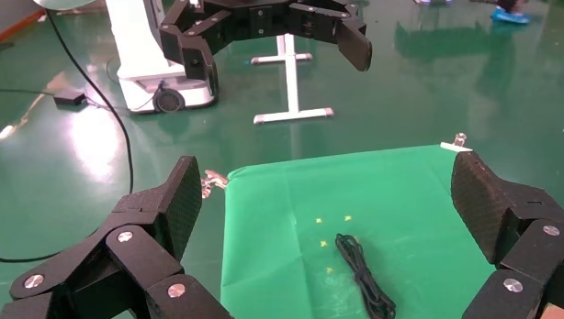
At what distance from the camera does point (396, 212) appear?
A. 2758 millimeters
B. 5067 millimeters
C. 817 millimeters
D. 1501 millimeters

C

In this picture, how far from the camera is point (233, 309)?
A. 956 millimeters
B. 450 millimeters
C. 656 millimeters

C

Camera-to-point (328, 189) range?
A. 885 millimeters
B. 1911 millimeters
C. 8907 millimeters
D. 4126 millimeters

A

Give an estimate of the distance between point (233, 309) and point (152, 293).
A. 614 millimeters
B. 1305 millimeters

A

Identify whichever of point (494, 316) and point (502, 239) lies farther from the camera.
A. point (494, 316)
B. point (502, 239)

B

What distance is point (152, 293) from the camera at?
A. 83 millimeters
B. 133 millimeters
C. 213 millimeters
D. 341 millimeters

A

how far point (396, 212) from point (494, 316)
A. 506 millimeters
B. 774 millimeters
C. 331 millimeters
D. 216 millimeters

B

